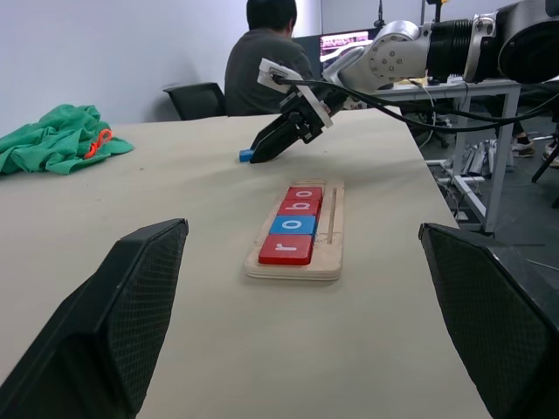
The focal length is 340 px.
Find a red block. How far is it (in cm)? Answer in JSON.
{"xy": [292, 250], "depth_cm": 21.6}
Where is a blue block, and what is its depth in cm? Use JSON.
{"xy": [286, 224], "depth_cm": 25.0}
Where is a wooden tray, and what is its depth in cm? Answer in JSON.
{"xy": [325, 268], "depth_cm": 20.4}
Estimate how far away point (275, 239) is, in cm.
23.2
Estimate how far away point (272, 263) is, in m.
0.214
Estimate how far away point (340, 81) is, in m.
0.391
